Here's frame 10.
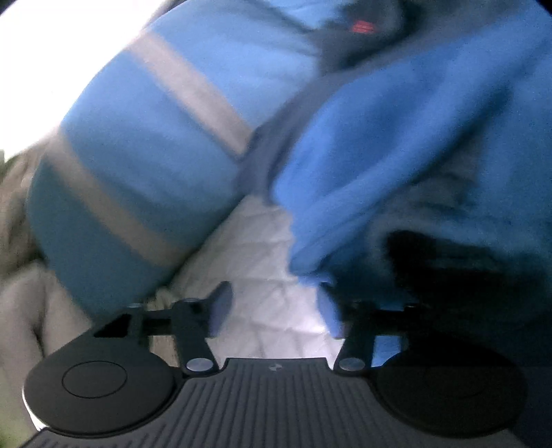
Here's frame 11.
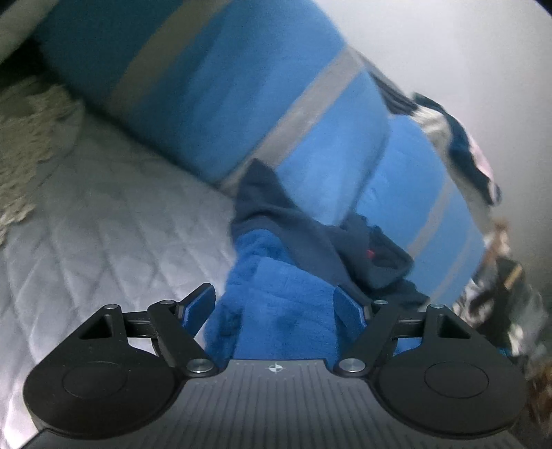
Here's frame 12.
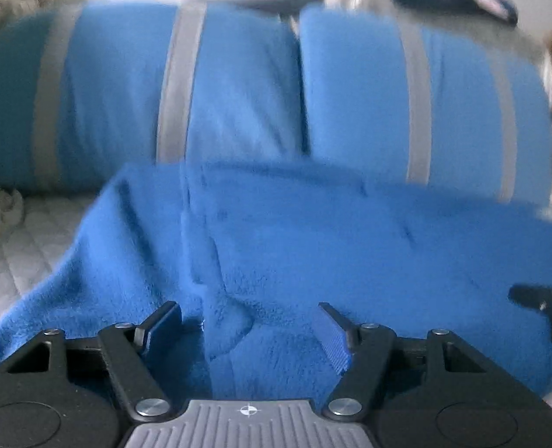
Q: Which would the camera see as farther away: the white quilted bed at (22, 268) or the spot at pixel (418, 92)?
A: The spot at pixel (418, 92)
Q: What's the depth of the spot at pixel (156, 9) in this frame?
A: 407 mm
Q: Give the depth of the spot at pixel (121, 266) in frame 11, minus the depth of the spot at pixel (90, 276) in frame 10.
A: -160 mm
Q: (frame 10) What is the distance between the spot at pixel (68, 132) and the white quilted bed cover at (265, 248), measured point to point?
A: 365 mm
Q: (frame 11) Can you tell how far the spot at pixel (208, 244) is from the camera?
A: 279 mm
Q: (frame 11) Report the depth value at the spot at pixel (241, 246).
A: 270 mm
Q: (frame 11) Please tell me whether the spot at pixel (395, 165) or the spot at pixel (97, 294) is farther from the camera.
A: The spot at pixel (395, 165)
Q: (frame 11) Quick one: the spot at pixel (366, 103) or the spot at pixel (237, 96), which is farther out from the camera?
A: The spot at pixel (366, 103)
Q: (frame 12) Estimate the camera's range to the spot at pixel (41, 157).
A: 401 mm
